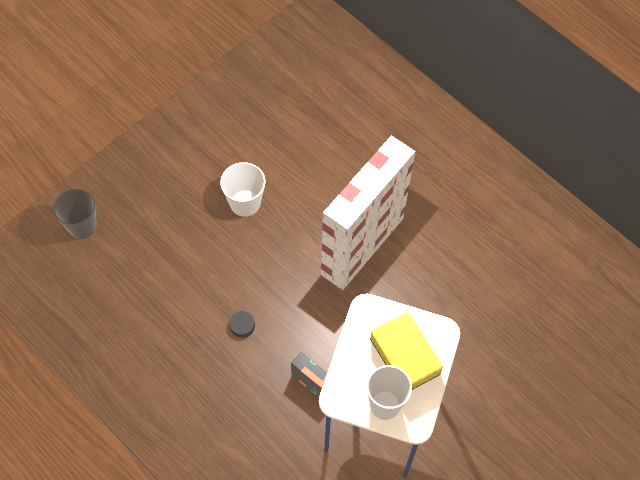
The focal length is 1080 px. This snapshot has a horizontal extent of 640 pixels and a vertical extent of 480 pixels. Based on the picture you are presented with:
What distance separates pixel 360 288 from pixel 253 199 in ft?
0.888

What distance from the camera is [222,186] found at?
209.4 centimetres

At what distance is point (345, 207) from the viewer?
187.6 cm

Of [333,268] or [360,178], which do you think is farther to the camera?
[333,268]

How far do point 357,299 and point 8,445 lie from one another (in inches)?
59.66

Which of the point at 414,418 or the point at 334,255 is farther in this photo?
the point at 334,255

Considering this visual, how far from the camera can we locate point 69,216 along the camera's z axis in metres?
2.140

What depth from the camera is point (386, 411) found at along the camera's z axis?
5.335 ft

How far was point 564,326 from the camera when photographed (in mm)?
2069

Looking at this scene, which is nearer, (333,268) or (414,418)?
(414,418)

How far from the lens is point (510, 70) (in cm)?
207.1

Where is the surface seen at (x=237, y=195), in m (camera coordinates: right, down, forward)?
(-0.167, -0.090, 2.181)

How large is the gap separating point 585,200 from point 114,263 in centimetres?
95.1

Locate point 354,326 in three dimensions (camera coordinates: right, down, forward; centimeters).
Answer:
(5.6, 14.1, 176.0)

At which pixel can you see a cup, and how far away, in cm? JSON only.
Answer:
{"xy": [243, 188], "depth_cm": 218.2}

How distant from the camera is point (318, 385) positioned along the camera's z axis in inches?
76.32

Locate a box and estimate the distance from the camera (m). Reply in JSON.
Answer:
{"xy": [308, 373], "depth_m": 1.947}

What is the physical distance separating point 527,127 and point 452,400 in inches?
22.55

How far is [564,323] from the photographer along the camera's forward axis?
2072 mm
